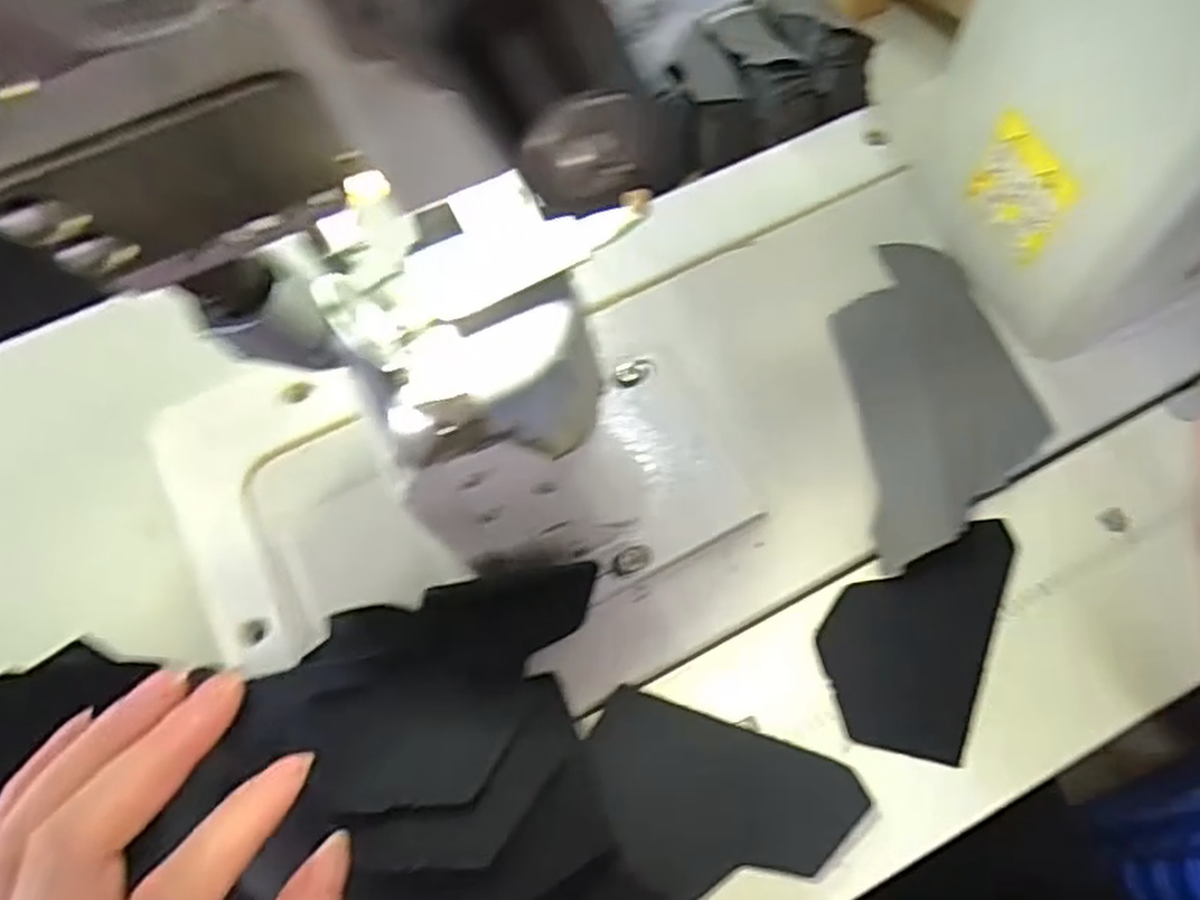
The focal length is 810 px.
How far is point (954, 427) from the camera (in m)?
0.388
